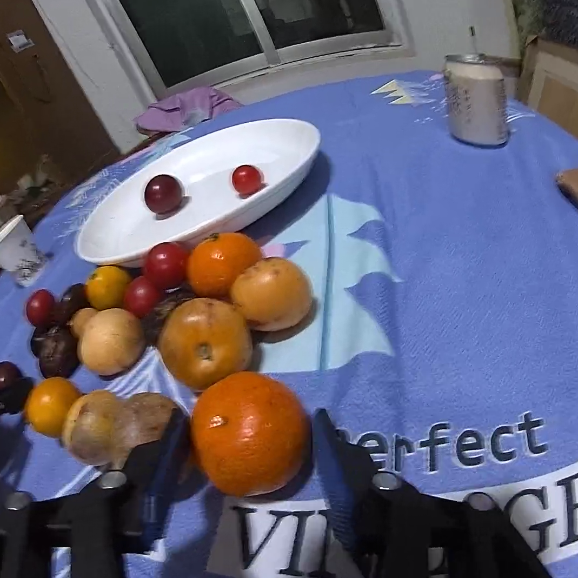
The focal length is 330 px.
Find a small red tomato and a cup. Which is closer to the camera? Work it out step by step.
Small red tomato: at (166, 258), depth ≈ 19.2 cm
Cup: at (10, 248), depth ≈ 33.6 cm
Depths: 19.2 < 33.6
Closer: small red tomato
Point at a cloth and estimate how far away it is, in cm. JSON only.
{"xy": [184, 110], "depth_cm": 95.0}
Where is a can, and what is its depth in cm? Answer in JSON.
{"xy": [476, 95], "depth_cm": 18.7}
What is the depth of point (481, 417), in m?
0.106
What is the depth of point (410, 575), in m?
0.046
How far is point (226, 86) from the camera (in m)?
1.113
